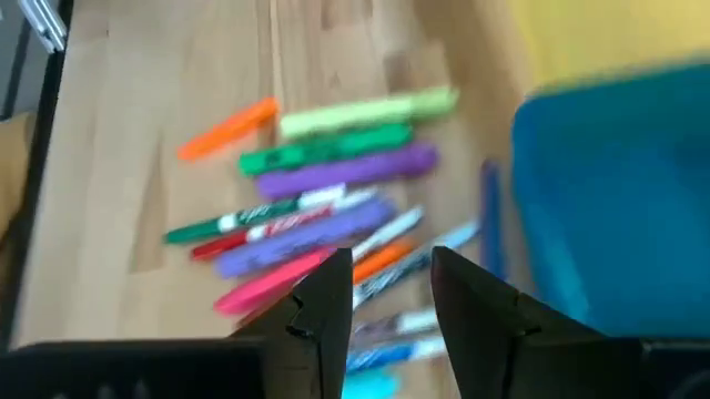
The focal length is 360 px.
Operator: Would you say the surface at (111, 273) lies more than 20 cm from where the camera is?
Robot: yes
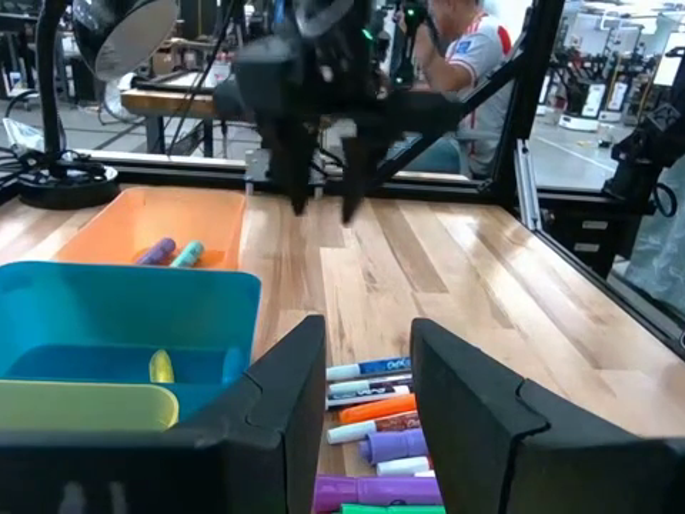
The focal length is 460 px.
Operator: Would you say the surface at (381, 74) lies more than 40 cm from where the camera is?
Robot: no
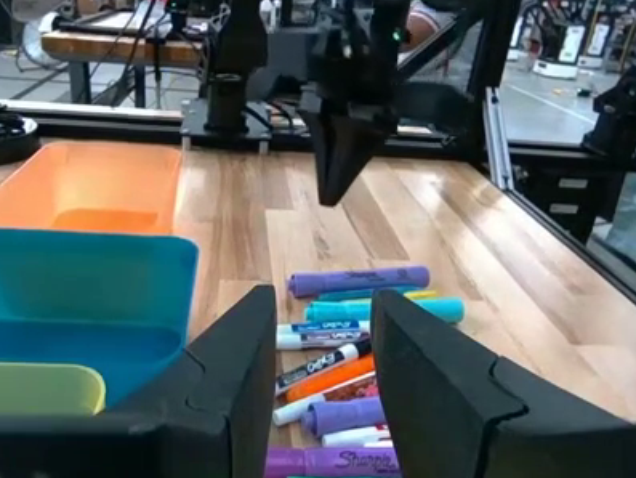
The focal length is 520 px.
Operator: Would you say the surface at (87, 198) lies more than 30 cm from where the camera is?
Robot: yes
